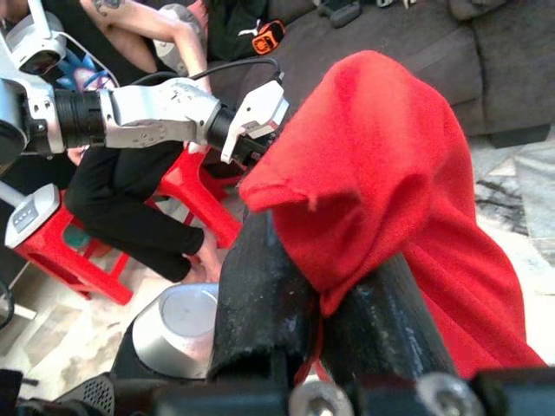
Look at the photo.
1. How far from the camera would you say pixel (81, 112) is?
0.341 m
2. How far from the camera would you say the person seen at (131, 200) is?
1.078 m
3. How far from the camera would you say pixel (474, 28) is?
0.784 m
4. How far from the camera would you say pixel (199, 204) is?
1.156 m
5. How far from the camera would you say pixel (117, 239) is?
1.118 m
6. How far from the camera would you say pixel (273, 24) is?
1.271 m
